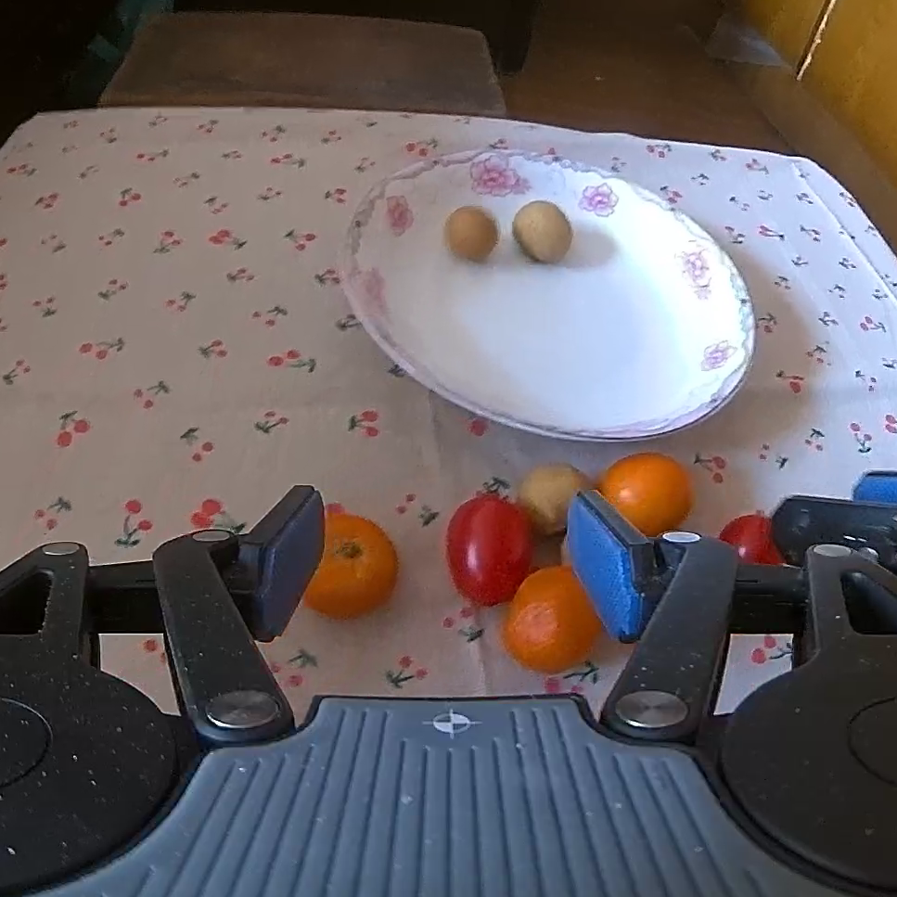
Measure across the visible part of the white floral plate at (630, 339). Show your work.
Actual span ≈ 18.1 cm
Opposite edges: (348, 229), (749, 363)
Apparent span = √((749 - 348)² + (363 - 229)²) = 423 px
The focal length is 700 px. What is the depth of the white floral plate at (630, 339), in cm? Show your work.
Depth = focal length · actual span / apparent span = 700 · 18.1 / 423 = 30.0 cm
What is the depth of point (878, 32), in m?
0.81
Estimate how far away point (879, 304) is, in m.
0.37
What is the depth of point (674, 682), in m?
0.06
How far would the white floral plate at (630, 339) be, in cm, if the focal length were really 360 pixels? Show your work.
Depth = focal length · actual span / apparent span = 360 · 18.1 / 423 = 15.4 cm
